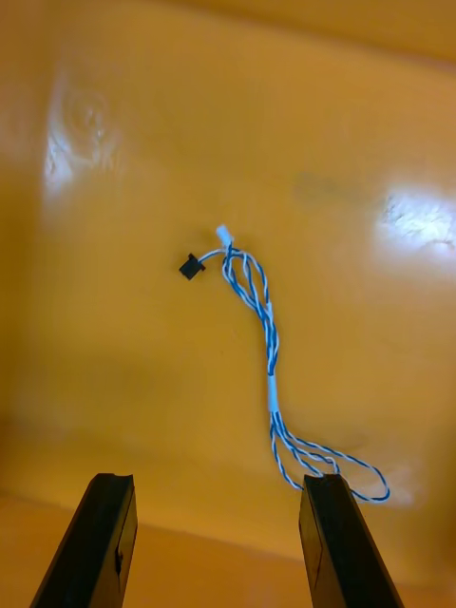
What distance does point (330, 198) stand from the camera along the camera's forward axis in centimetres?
17.8

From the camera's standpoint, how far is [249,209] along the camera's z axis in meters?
0.181

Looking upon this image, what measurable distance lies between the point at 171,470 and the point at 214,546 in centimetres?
5.2

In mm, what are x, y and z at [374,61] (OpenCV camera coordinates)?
(70, -109, 167)

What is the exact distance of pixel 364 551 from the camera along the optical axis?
7.7 centimetres

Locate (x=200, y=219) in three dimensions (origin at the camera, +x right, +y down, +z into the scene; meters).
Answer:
(-0.009, -0.041, 0.182)

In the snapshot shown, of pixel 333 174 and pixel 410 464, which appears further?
pixel 410 464

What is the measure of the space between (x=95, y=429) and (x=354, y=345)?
0.145 m

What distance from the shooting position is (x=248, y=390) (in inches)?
7.74

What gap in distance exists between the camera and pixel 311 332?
0.624ft

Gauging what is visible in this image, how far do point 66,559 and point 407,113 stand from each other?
205 mm

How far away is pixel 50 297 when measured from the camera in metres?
0.192

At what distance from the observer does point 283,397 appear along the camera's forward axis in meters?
0.197

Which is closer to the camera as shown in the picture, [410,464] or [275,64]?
[275,64]

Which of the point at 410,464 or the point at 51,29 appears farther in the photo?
the point at 410,464

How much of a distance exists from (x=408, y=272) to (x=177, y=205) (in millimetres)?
118

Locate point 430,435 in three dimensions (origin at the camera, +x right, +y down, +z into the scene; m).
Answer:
(0.112, 0.070, 0.198)

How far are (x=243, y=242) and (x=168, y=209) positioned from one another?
40 mm

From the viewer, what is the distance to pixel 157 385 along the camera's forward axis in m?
0.198

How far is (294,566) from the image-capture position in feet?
0.690

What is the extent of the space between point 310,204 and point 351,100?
5.0 centimetres
